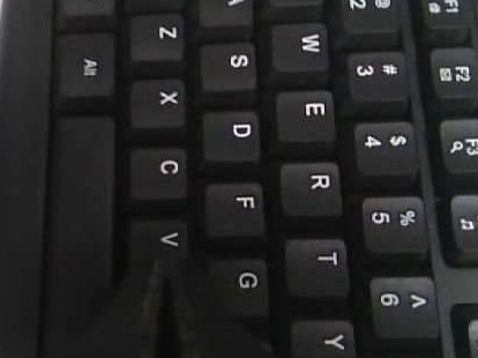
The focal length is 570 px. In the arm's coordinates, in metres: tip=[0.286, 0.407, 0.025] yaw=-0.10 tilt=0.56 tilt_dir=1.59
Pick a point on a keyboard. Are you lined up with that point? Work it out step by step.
Keyboard: at (278, 102)
Spot straight below the gripper: (168, 327)
Offset right in the picture ≈ 0.027 m
Offset up in the picture ≈ 0.057 m
Picture right, in the arm's axes = (cos(yaw), sin(yaw)) = (cos(-0.10), sin(-0.10)) = (0.995, -0.100)
Picture up, in the arm's axes = (-sin(yaw), cos(yaw)) = (0.100, 0.995)
Move = offset right × picture right + offset up × picture up = 0.027 × (0.995, -0.100) + 0.057 × (0.100, 0.995) = (0.033, 0.054) m
Target = tip + move = (0.286, 0.407) + (0.033, 0.054) = (0.319, 0.461) m
Distance to move = √(0.033² + 0.054²) = 0.063 m
Lined up (within 0.02 m)? 0.063 ≥ 0.02, so no
